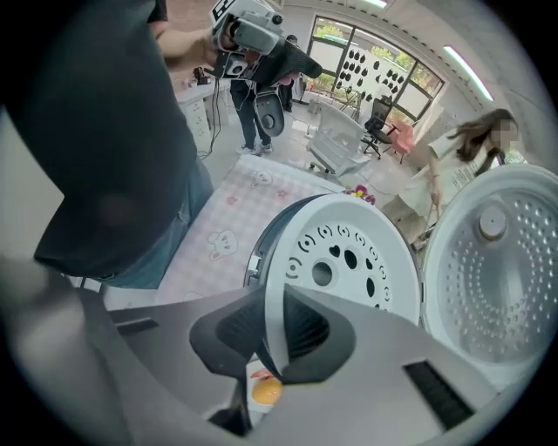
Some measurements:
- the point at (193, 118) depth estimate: 1.24 m
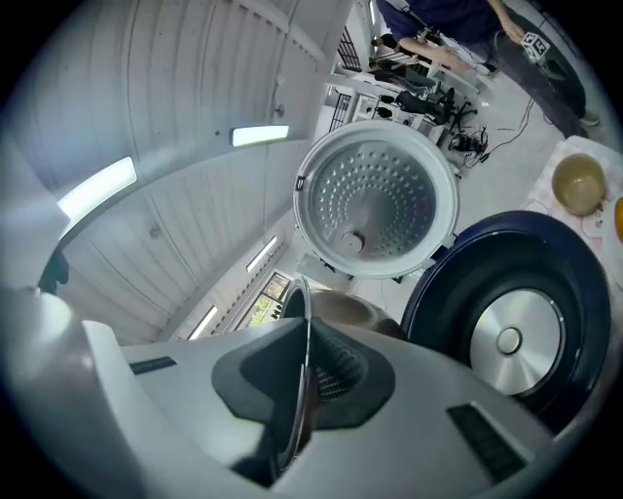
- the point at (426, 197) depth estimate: 0.18 m
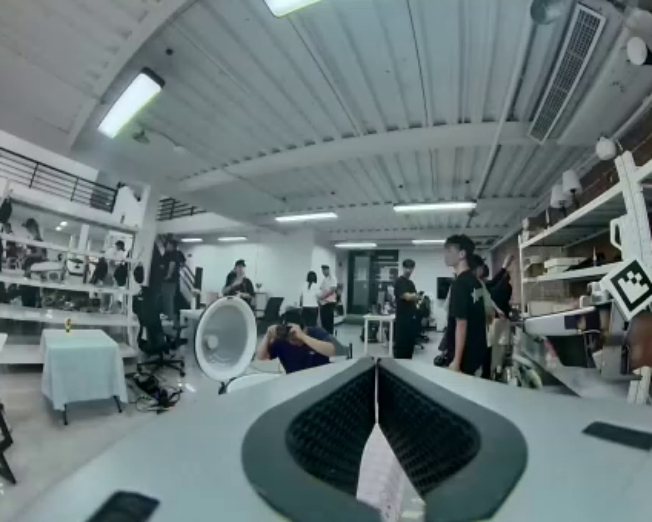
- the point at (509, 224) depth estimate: 4.05 m
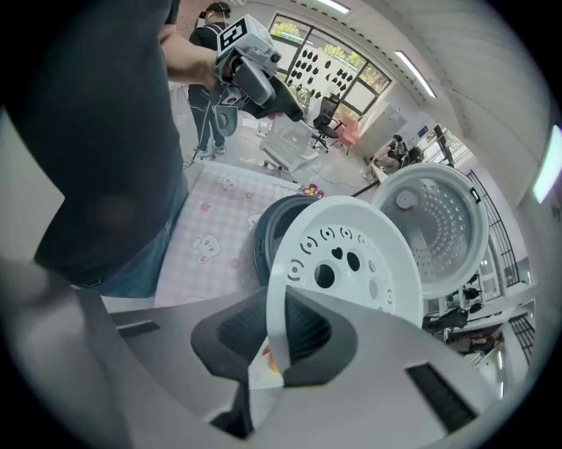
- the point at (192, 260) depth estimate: 0.34 m
